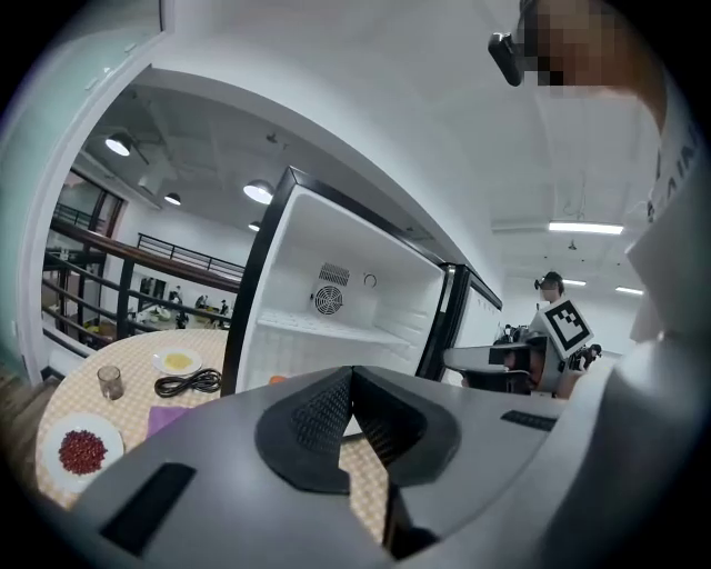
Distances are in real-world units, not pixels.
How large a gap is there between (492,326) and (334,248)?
0.569m

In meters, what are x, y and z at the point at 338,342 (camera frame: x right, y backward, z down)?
(-0.046, -0.463, 0.166)

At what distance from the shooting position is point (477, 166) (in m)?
1.755

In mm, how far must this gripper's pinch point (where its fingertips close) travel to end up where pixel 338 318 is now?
350

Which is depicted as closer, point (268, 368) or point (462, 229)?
point (268, 368)

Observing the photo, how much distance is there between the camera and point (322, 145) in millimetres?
1002

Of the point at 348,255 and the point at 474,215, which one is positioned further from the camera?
the point at 474,215

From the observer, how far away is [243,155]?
2.155 meters

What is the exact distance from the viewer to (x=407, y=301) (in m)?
0.426

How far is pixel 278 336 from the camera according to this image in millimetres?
380

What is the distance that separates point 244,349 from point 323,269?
0.921 ft

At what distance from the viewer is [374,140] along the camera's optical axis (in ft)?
3.639

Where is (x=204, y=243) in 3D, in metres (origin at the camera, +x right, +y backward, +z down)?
(-3.883, -3.451, -1.069)

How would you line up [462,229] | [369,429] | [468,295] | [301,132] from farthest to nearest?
[462,229]
[301,132]
[468,295]
[369,429]

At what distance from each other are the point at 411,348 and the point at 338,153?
4.456ft

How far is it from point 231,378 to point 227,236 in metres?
5.031

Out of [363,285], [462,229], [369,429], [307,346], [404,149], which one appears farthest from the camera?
[462,229]

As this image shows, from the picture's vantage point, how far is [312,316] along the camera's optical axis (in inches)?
15.95

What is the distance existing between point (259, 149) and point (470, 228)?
3625 mm

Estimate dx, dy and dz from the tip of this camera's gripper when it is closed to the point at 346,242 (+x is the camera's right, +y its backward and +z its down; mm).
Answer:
(-25, -219, -138)

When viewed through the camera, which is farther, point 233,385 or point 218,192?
point 218,192

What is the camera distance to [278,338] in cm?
38.0

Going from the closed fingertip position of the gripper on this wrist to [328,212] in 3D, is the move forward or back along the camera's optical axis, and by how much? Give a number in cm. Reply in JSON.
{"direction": "forward", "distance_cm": 12.2}

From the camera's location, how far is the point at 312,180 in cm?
19.8

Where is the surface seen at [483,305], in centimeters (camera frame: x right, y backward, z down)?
(37.2, -41.2, 5.8)

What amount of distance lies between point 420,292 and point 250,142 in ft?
10.755

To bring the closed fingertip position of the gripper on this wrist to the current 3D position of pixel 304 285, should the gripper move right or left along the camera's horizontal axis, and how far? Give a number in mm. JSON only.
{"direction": "left", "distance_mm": 130}
